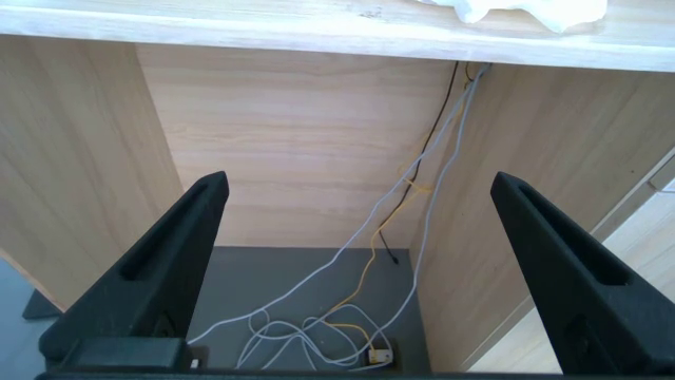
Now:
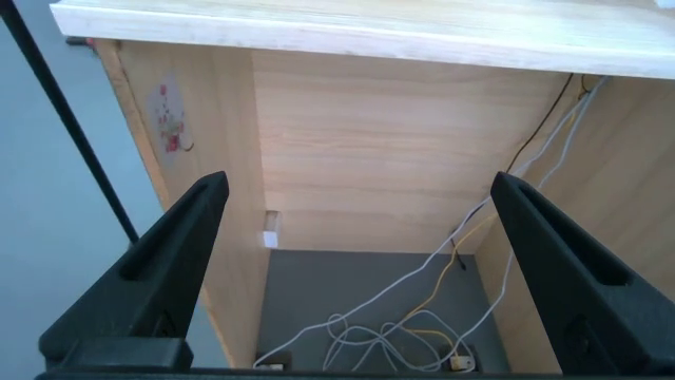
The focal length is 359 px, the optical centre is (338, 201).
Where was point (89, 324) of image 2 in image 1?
on the gripper
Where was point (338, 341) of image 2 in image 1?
[256, 336]
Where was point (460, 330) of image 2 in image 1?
[380, 324]
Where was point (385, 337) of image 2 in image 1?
[305, 331]
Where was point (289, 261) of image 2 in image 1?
[220, 256]
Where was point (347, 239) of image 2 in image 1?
[277, 234]
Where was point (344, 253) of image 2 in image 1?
[276, 249]
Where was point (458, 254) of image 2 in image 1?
[388, 249]
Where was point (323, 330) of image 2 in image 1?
[241, 325]
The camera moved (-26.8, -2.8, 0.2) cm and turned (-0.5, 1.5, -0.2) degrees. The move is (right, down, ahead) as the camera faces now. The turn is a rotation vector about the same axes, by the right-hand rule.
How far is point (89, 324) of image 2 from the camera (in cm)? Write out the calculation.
Match in image 1: it moves with the camera, so can't triangulate
Depth by eye: about 7.2 cm
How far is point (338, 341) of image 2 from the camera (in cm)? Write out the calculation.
Match in image 1: (256, 336)
Lens distortion: small
With the camera's turn undone = (256, 336) rotated by (0.5, -1.5, 0.2) degrees = (246, 333)
Disparity in x = 246 - 338 = -92 px
Pixels from centre = 246 - 338 = -92 px
Depth = (focal length * move right - pixels from centre * move ahead) / disparity = (359 * (-26.8) - (-92) * 0.2) / (-92) = (-9621.2 - (-18.4)) / (-92) = -9602.8 / (-92) = 104.4 cm
